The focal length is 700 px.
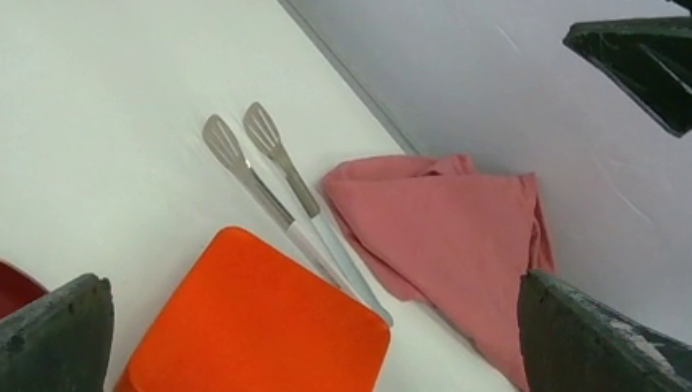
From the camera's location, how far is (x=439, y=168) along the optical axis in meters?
0.84

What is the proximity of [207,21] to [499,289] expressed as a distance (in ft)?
1.59

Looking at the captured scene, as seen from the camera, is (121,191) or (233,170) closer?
(121,191)

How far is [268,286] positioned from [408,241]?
0.21m

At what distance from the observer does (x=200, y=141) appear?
2.469ft

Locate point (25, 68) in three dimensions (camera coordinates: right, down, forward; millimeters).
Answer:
(-329, -130, 700)

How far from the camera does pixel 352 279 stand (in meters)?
0.73

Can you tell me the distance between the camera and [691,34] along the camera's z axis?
0.34 meters

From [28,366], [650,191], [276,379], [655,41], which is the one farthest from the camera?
[650,191]

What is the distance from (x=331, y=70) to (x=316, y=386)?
489 millimetres

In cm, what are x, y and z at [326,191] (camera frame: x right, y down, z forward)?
(-2.2, -0.5, 76.3)

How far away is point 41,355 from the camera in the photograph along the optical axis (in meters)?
0.11

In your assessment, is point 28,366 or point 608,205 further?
point 608,205

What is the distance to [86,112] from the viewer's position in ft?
2.31

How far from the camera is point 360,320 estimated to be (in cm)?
62.6

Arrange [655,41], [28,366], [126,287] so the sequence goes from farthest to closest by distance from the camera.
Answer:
[126,287] > [655,41] > [28,366]

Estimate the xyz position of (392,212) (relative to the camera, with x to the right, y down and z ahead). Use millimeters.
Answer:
(50, 18, 762)

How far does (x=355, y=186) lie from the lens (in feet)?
2.48

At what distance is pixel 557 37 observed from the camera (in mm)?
821

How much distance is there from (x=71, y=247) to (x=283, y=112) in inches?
12.71

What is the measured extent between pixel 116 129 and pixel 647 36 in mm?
526

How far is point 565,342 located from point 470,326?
635mm

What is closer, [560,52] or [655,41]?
[655,41]
